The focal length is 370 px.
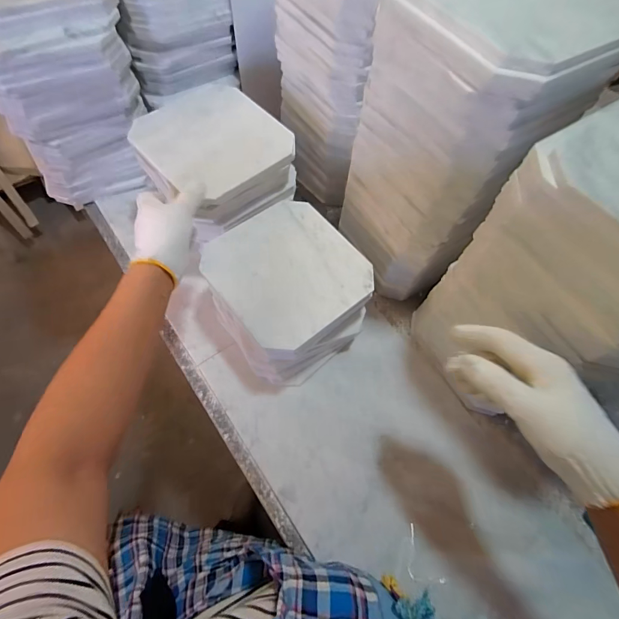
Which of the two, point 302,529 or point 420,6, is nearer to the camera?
point 420,6

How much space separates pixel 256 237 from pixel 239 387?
0.227 metres

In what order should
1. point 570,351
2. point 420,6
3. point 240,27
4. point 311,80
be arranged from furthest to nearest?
1. point 240,27
2. point 311,80
3. point 570,351
4. point 420,6

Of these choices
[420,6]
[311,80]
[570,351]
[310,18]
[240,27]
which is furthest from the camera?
[240,27]

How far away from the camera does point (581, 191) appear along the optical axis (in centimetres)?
29.2

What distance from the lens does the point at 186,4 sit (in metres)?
0.559

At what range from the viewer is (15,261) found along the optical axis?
4.973 ft

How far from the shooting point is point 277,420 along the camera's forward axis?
0.554m

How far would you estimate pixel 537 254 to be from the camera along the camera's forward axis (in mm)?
354

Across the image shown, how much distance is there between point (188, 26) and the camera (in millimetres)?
582

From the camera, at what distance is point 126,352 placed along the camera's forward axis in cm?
34.0

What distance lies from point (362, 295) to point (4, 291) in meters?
1.702

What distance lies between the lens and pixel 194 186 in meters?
0.430

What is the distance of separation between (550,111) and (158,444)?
134.3 cm

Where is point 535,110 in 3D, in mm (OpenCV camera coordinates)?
(203, -181, 342)

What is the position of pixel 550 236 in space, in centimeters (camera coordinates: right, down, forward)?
(20.4, -6.3, 32.8)

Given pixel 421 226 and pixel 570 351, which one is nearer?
pixel 570 351

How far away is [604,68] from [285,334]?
0.413m

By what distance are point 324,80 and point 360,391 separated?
18.71 inches

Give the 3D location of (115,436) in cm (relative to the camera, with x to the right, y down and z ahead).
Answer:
(-17.3, 11.2, 32.4)

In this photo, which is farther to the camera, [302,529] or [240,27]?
[240,27]

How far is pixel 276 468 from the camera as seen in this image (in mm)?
530

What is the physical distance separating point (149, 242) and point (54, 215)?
153.5 cm
